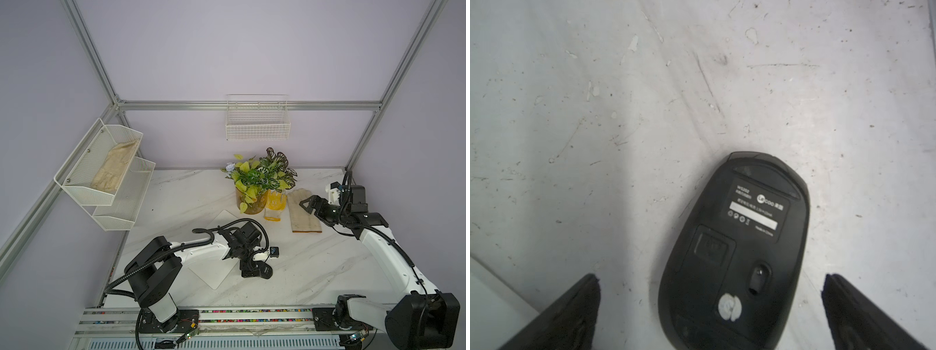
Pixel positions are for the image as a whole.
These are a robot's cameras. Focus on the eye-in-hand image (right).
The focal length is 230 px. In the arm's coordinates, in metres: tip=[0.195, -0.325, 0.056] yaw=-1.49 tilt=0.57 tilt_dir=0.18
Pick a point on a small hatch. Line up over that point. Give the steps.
Small hatch: pixel (711, 248)
Spot straight below the gripper: (717, 275)
Error right in the picture ≈ -0.003 m
Error up in the picture ≈ 0.011 m
Picture right, in the arm's axes = (cos(yaw), sin(yaw)) = (cos(-1.49), sin(-1.49)) = (0.081, -0.997)
Picture up, in the arm's axes = (-sin(yaw), cos(yaw)) = (0.997, 0.081)
Move = error right · picture right + error up · picture up = -0.003 · (0.081, -0.997) + 0.011 · (0.997, 0.081) = (0.011, 0.004) m
Target = tip + move = (0.195, -0.325) + (0.011, 0.004) = (0.206, -0.321) m
Length of the move = √(0.011² + 0.004²) = 0.012 m
Lined up before moving (within 0.02 m)? 0.012 < 0.02, so yes
